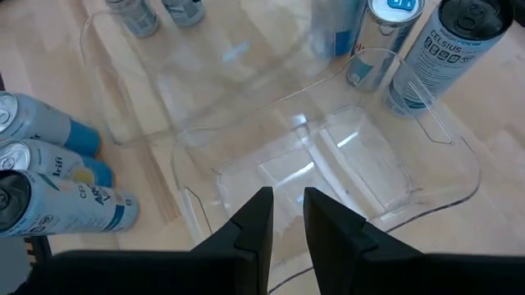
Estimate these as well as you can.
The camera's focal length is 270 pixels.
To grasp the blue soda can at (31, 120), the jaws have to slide left.
